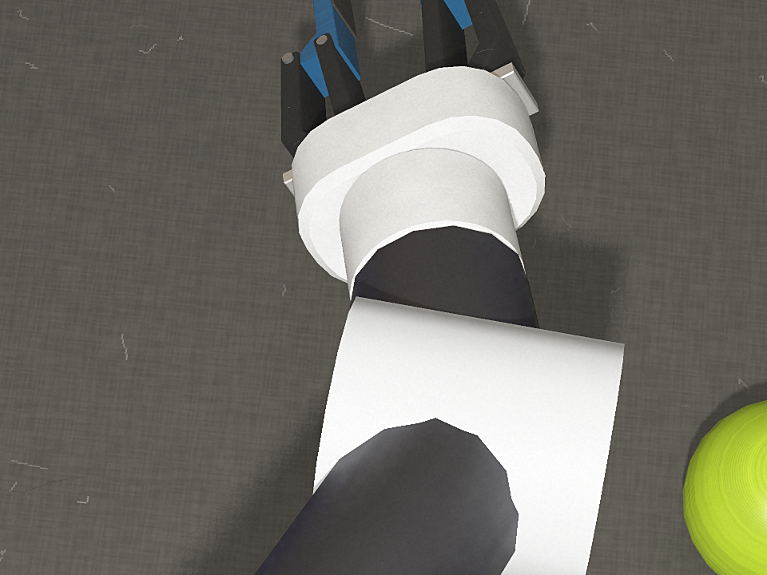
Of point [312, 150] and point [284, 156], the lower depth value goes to point [312, 150].
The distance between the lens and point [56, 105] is 105 centimeters.
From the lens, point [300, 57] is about 91 centimeters away.
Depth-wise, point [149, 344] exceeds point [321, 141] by 17 centimeters.
